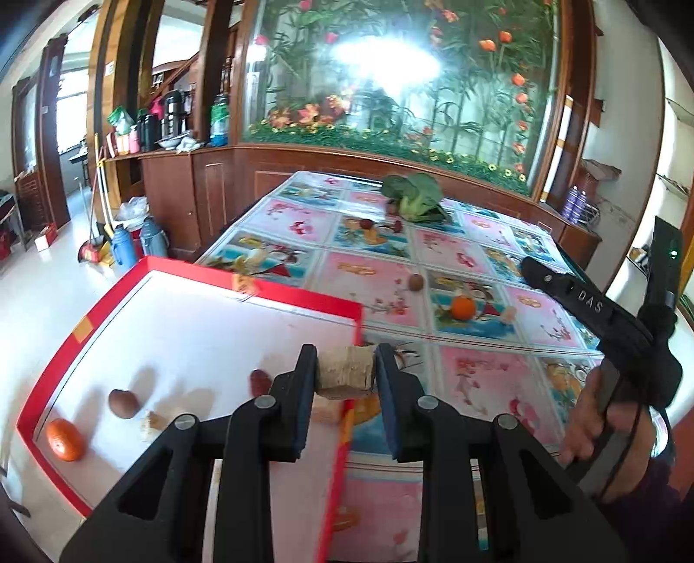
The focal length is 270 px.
Prompt: Find a pale chunk. Give the pixel, then the depth in centimeters.
Response: column 345, row 373, 10 cm

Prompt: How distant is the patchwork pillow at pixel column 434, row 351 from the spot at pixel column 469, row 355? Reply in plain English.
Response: I can't see the patchwork pillow here.

